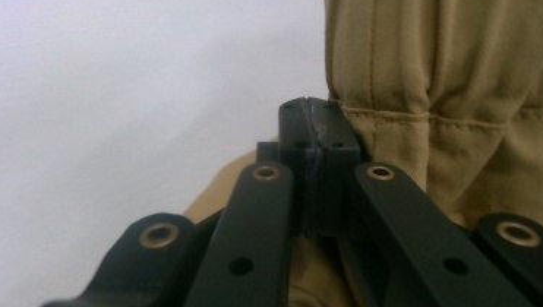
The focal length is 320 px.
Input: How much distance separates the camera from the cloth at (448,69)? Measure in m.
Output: Roughly 0.09 m
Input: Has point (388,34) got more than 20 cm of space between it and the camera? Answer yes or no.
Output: No
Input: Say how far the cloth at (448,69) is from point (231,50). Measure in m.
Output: Roughly 0.13 m
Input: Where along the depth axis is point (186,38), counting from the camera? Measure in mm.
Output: Roughly 187 mm
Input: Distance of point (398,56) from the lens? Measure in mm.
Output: Roughly 89 mm
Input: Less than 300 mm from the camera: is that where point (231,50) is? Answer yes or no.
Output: Yes
